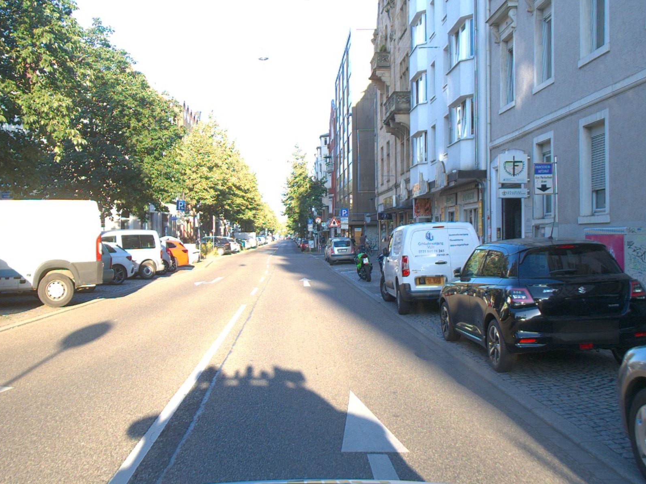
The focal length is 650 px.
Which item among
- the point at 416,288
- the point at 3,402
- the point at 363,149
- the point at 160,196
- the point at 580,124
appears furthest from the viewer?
the point at 363,149

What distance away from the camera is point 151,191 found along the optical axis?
31.5 meters

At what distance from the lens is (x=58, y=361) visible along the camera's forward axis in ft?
26.7

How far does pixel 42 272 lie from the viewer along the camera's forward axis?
13913 mm

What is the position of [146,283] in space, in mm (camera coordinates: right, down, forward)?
(-6323, 1406, 23152)

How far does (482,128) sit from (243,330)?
14403mm

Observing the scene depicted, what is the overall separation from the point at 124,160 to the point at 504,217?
17176 millimetres

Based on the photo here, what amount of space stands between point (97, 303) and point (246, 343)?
7297 millimetres

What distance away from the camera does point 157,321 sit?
12416 millimetres

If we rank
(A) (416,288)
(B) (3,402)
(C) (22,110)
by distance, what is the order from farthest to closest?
(C) (22,110)
(A) (416,288)
(B) (3,402)

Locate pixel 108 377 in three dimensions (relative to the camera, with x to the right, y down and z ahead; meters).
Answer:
(-2.39, 1.44, 7.21)

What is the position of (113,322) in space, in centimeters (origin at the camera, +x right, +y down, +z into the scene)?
(-395, 145, 1221)

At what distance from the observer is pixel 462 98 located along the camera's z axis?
24.3 metres

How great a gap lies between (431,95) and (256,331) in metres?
22.0

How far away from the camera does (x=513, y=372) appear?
24.9 ft

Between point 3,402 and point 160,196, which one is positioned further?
point 160,196

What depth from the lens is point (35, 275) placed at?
1383 cm

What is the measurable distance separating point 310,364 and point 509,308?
2507 mm

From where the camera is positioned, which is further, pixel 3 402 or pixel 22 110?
pixel 22 110

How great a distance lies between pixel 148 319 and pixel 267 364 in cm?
511

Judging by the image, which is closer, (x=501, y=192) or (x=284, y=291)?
(x=501, y=192)

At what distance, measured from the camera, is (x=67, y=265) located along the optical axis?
14.1 metres

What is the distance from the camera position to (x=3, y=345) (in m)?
9.34
